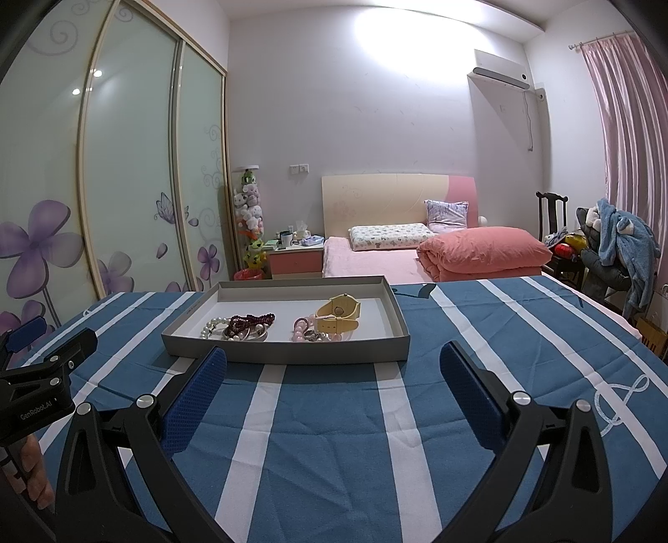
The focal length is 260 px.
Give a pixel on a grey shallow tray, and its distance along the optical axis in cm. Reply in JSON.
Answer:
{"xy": [287, 353], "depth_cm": 28.0}

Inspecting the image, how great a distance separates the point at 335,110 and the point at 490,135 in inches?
63.08

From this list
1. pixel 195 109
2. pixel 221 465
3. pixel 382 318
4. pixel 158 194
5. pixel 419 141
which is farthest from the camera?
pixel 419 141

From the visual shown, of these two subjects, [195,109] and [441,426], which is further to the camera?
[195,109]

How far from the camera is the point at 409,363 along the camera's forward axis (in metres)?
0.28

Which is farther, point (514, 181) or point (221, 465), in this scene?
point (514, 181)

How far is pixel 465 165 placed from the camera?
2127mm

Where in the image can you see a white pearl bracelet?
(211, 325)

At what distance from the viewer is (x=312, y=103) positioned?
1982 mm

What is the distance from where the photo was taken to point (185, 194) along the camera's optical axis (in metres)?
1.49

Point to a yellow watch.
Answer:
(338,313)

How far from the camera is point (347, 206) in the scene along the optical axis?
7.223 feet

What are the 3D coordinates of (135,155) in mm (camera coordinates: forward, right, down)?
(950, -1050, -610)

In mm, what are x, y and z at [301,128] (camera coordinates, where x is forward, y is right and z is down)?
(2060, -297, -1280)

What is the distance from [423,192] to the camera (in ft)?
7.04

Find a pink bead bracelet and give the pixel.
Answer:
[302, 328]

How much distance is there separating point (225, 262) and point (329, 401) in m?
2.15

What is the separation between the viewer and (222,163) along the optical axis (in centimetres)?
204.2

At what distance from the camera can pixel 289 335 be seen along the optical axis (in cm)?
35.1

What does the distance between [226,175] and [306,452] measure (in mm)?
2416

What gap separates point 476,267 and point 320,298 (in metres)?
0.95

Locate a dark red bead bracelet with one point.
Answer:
(250, 320)
